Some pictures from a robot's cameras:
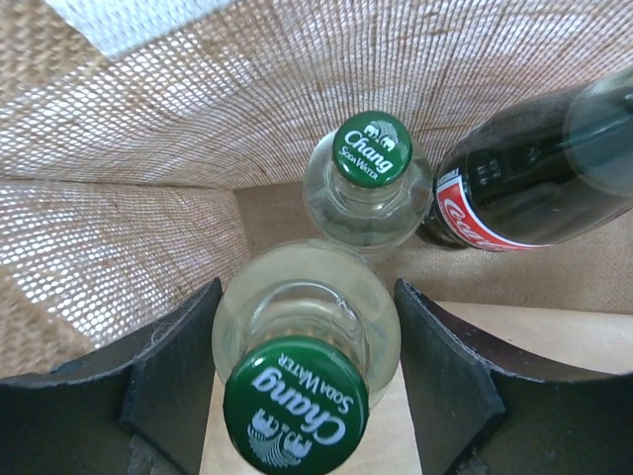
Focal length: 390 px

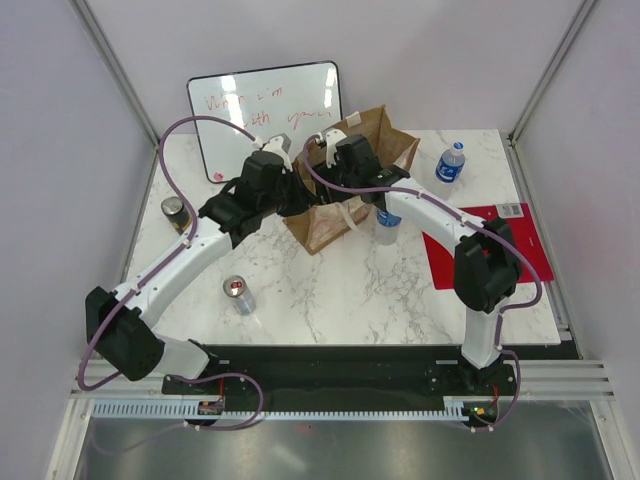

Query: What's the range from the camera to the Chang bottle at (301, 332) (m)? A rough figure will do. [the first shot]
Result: about 0.09 m
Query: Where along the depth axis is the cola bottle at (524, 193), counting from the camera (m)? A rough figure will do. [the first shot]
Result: about 0.12 m
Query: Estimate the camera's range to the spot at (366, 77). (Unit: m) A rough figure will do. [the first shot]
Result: about 0.17 m
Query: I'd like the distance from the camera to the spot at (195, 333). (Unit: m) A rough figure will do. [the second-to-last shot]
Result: about 0.11 m
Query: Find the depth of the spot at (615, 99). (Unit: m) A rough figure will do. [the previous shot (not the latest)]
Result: about 0.08 m
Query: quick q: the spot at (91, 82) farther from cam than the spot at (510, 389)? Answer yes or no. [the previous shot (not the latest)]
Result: yes
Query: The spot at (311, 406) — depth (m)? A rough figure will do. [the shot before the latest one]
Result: about 0.08 m
